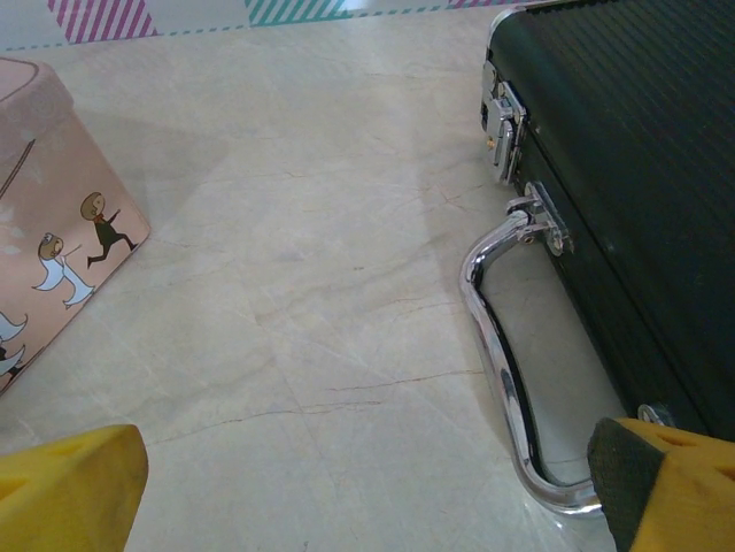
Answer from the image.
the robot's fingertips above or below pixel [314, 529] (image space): above
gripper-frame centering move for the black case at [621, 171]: 7.6 cm right; 4.2 cm up
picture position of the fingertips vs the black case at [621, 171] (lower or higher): lower
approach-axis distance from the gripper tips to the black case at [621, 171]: 6.7 cm
